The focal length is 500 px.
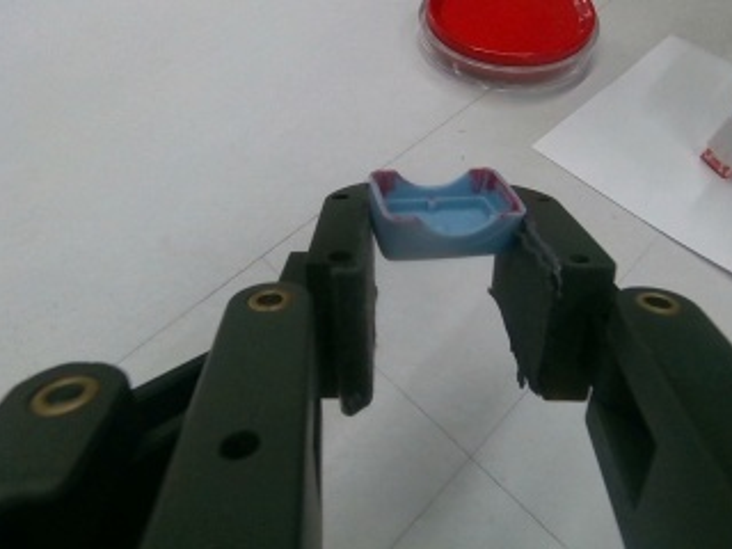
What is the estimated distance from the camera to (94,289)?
0.547 feet

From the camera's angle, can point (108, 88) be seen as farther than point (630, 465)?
Yes

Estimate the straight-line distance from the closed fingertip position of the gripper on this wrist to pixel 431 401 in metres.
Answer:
0.053

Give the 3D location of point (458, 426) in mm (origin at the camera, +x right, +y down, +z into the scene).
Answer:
(26, 42, 136)

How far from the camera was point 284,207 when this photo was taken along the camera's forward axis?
18.2cm

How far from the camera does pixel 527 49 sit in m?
0.204

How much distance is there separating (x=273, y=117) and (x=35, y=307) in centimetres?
10.9

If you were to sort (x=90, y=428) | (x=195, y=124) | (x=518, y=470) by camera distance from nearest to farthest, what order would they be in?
(x=90, y=428), (x=518, y=470), (x=195, y=124)

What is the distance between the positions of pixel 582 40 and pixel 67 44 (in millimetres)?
233

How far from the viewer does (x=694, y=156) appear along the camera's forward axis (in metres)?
0.184

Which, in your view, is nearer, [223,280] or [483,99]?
[223,280]

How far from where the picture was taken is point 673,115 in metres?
0.197

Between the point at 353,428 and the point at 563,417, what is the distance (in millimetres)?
59

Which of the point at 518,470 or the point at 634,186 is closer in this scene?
the point at 518,470

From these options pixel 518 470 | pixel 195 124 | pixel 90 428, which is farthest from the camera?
pixel 195 124

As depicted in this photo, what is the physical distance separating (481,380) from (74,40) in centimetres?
24.3

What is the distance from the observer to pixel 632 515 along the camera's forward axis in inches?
2.46

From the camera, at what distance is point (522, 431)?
0.134m

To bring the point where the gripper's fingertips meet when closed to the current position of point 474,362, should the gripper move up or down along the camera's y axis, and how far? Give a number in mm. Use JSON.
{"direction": "down", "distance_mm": 31}

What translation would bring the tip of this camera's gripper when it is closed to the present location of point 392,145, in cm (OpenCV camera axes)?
(-0.2, -4.6, 8.8)

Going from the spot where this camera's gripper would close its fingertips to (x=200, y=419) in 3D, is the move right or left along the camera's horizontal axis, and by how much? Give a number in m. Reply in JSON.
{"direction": "left", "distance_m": 0.030}

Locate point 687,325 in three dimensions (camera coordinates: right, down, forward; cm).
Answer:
(4.3, 0.7, 6.3)

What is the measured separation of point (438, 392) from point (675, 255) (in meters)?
0.096

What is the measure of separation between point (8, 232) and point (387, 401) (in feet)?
0.477

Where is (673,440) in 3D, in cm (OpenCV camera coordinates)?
(3.4, 1.8, 5.2)

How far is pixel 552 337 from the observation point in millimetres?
75

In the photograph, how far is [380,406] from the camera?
0.140 metres
